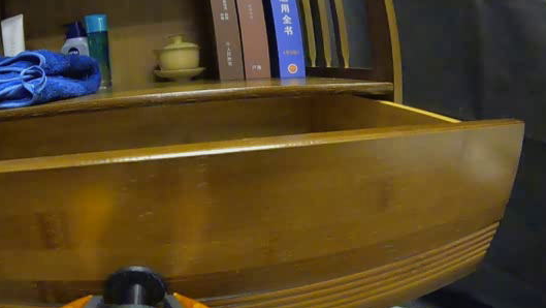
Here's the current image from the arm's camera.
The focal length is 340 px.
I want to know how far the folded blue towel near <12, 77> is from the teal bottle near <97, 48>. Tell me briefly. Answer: Roughly 23.6 centimetres.
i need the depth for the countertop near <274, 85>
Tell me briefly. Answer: Close to 31.0 centimetres.
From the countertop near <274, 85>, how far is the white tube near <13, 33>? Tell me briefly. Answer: ~45.2 centimetres
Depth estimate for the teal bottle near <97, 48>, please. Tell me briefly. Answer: 46.6 centimetres from the camera.
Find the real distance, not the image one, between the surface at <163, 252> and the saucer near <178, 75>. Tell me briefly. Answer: Just about 43.3 centimetres.
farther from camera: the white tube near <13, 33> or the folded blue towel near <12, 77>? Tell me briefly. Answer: The white tube is further away.
